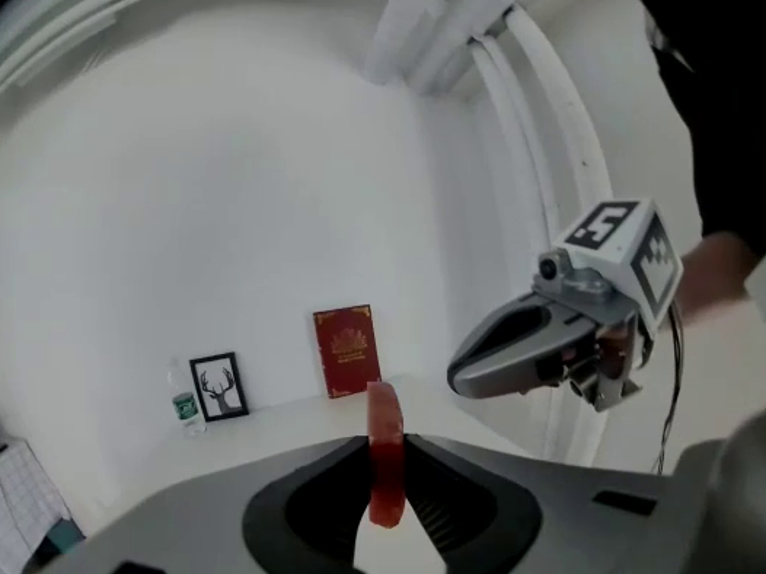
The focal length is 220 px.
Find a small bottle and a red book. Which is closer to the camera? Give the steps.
Small bottle: at (185, 405), depth ≈ 45.7 cm
Red book: at (344, 353), depth ≈ 65.7 cm
Comparison: 45.7 < 65.7
Answer: small bottle
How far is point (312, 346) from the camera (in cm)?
67.0
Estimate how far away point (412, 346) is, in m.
0.772
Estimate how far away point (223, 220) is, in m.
0.556
